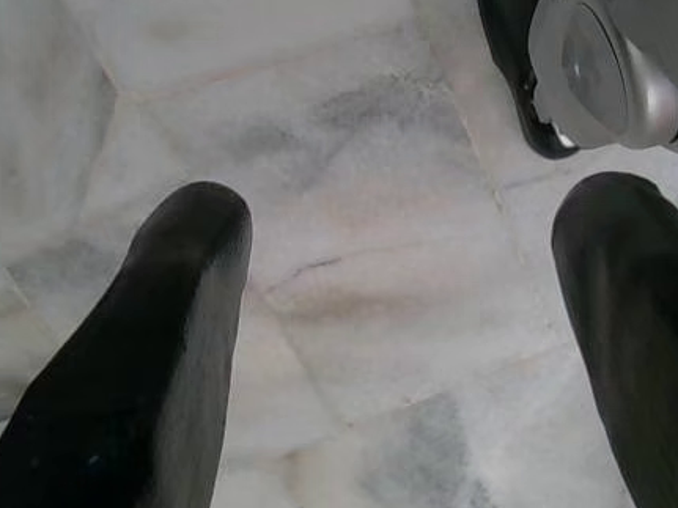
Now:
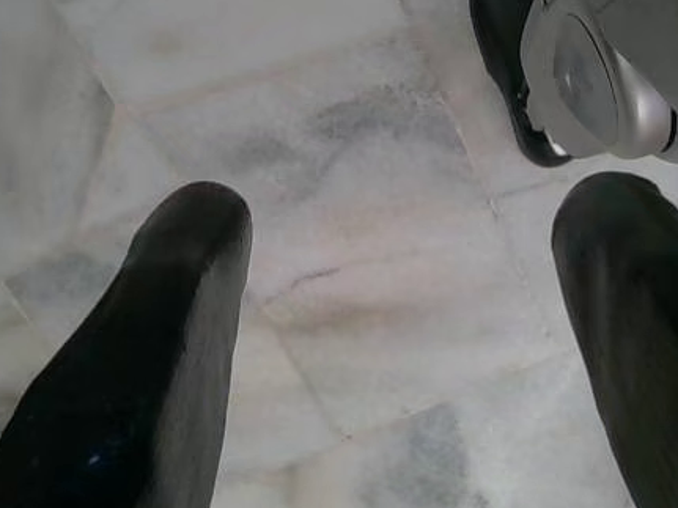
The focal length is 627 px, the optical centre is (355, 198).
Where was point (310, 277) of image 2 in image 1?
[313, 267]
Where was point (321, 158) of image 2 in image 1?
[326, 147]
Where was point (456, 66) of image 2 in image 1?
[463, 57]
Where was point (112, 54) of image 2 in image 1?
[115, 40]
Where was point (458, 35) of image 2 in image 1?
[465, 25]
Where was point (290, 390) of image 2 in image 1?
[291, 379]
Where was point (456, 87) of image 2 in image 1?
[463, 77]
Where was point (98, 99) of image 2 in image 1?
[101, 86]
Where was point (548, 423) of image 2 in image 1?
[548, 413]
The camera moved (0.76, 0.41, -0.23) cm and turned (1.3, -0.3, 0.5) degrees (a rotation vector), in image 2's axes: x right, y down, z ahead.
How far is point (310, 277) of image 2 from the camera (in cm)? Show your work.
Match in image 1: (313, 267)
Lens distortion: small
Corrected for the turn = (313, 267) rotated by (-1.3, 0.3, -0.5) degrees = (317, 282)
Parallax in x = 317 − 310 = 7 px, too small to triangulate
Depth ≈ 66.8 cm
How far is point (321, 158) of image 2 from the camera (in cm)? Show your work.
Match in image 1: (326, 147)
Lens distortion: small
Corrected for the turn = (326, 147) rotated by (-1.3, 0.3, -0.5) degrees = (329, 162)
Parallax in x = 329 − 321 = 8 px, too small to triangulate
Depth ≈ 62.6 cm
